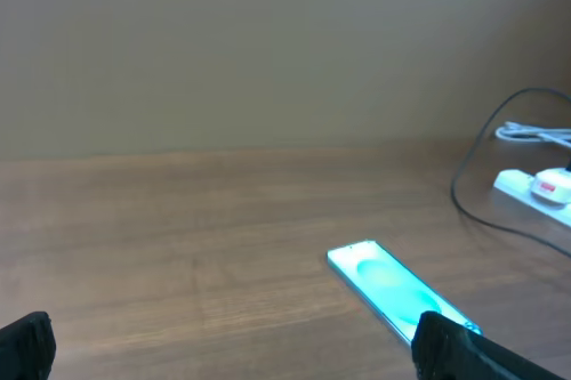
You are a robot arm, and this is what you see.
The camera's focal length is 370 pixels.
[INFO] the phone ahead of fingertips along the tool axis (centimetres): 20.9
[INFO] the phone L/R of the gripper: right
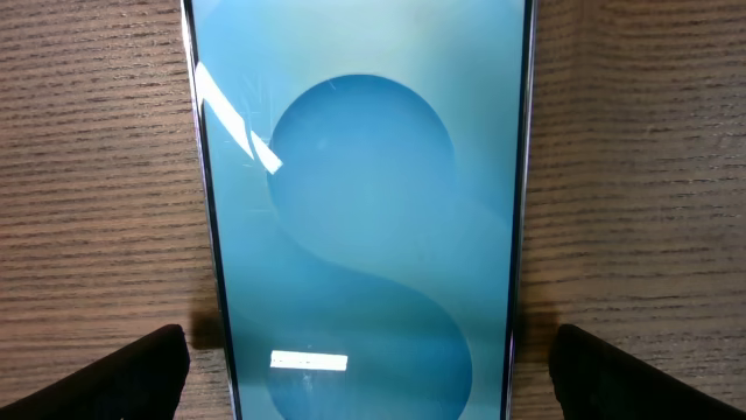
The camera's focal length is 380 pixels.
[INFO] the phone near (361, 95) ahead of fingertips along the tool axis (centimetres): 1.5
